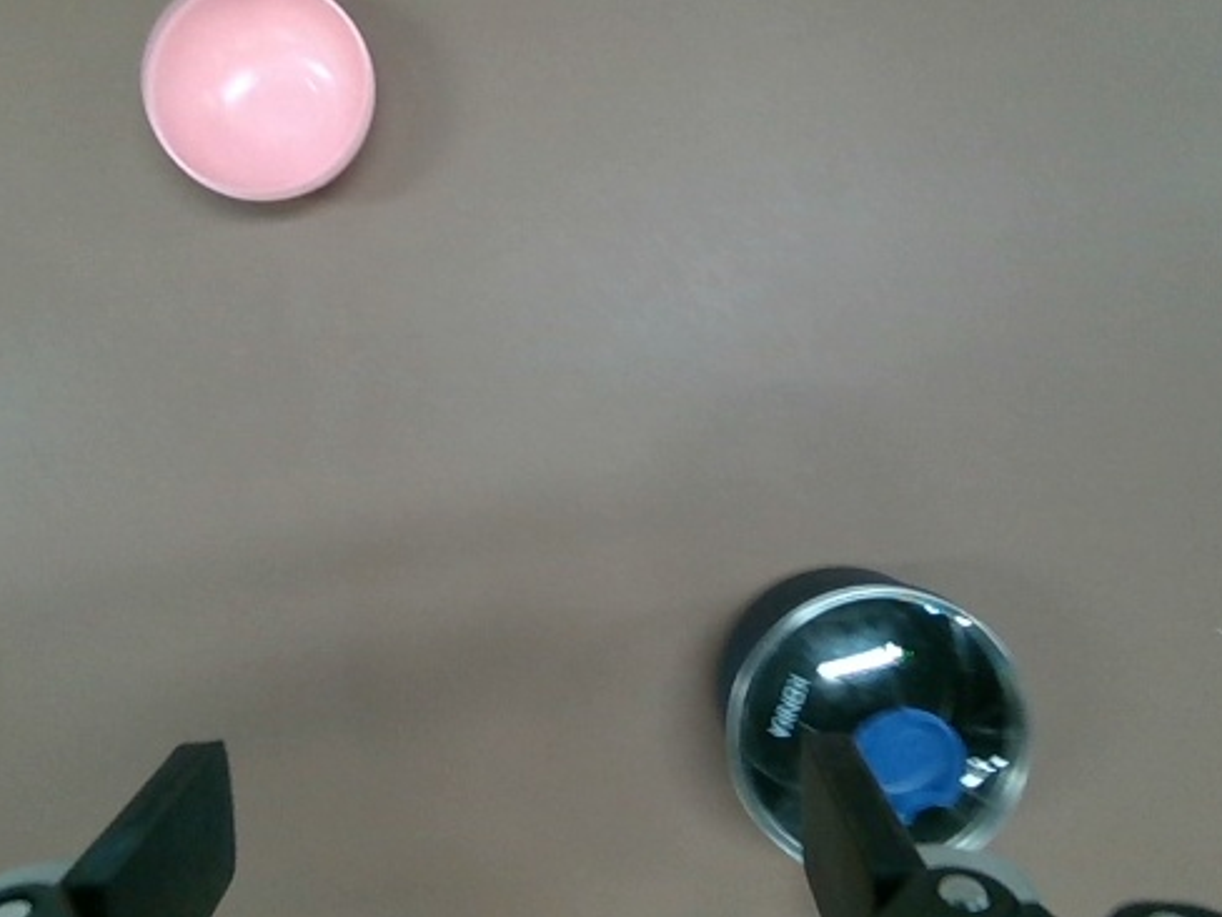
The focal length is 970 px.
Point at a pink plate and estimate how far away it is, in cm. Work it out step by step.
Position in the image: (256, 61)
Edges: (174, 0), (342, 168)
Size in pixels = sqrt((342 - 174)**2 + (168 - 0)**2) = 238 px
True size ~ 14.2 cm
Distance from the camera = focal length * true size / size in pixels = 970 * 14.2 / 238 = 57.9 cm
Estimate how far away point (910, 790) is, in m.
0.540
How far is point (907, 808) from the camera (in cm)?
54.5
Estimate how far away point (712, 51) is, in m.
0.628
